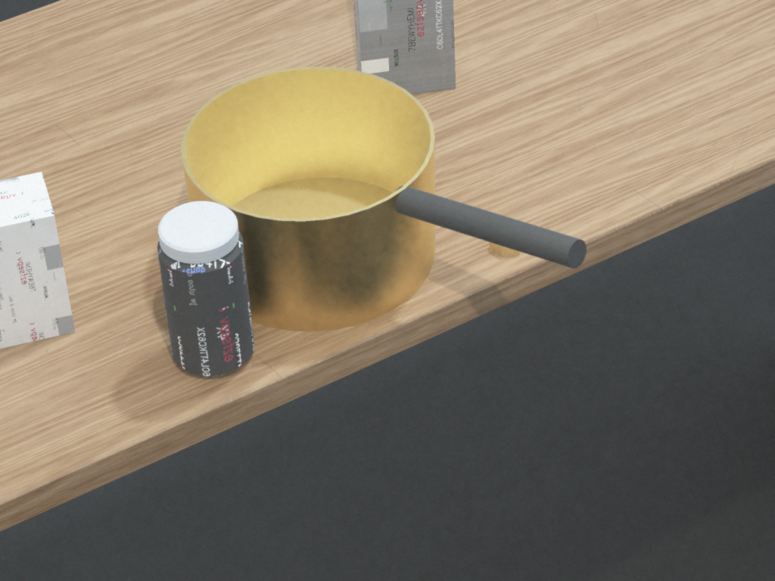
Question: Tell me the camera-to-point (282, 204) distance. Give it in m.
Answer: about 1.96 m

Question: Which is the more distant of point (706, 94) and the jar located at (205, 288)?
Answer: point (706, 94)

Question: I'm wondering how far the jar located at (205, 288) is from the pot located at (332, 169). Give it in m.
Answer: about 0.27 m

